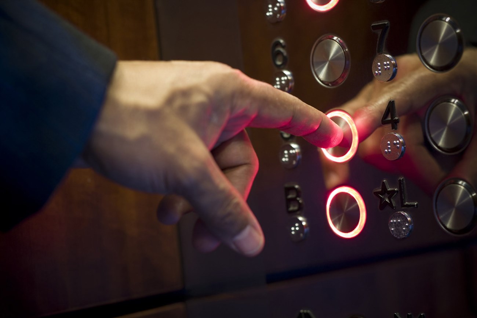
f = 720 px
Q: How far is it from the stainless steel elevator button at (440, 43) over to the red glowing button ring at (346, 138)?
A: 8.5 centimeters
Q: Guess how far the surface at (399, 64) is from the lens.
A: 38.6 centimeters
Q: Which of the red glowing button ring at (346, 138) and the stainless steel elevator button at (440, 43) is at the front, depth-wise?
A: the stainless steel elevator button
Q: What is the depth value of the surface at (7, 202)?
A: 34.8 centimeters
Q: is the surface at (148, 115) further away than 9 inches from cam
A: yes
